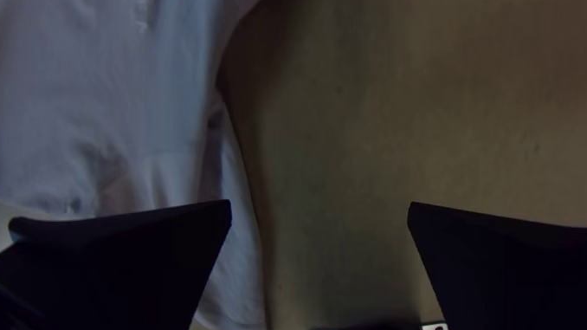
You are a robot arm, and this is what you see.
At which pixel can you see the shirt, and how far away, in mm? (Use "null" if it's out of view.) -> (80,91), 193 mm
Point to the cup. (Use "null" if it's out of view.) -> null
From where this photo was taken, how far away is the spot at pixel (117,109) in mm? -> From where the picture was taken, the spot at pixel (117,109) is about 190 mm away.
